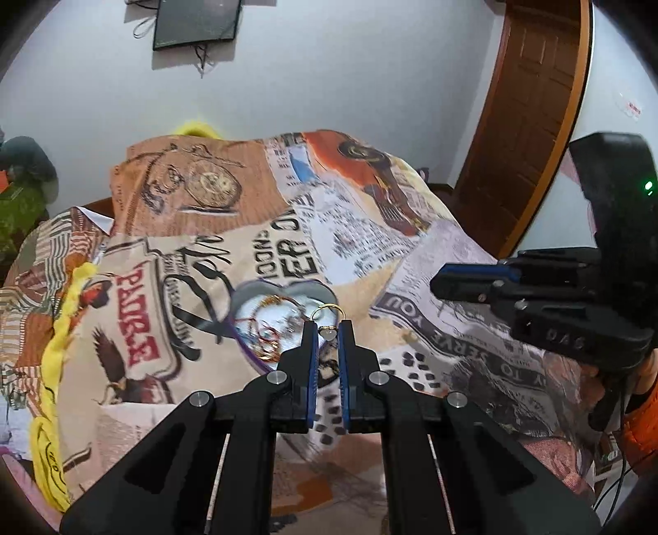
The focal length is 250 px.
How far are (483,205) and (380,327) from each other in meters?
2.05

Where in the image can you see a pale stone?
(327, 333)

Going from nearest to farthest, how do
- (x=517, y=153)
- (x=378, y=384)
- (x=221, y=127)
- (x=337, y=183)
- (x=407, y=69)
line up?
(x=378, y=384), (x=337, y=183), (x=221, y=127), (x=407, y=69), (x=517, y=153)

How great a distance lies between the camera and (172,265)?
0.866 ft

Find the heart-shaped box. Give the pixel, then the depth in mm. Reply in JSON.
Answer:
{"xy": [246, 294], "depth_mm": 229}

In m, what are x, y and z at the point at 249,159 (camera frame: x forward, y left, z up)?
(0.603, 0.211, 0.279)

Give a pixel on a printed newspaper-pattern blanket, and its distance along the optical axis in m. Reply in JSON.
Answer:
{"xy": [411, 246], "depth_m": 0.337}

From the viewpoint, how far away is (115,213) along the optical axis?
34.4 centimetres

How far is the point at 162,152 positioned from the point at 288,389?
547 mm

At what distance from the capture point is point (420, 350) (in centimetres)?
20.5

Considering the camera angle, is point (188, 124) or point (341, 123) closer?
point (188, 124)

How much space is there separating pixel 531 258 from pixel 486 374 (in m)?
0.11

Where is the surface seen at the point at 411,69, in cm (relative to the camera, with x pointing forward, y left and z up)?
(120.7, -52.4, 125.9)

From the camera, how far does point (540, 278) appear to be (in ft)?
0.41

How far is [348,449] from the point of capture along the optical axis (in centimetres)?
14.2

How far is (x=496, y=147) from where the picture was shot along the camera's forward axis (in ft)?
4.96

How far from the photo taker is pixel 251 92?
3.340 ft

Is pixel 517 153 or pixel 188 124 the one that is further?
pixel 517 153

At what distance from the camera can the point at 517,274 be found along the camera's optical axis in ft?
0.43

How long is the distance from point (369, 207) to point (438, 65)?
5.385ft
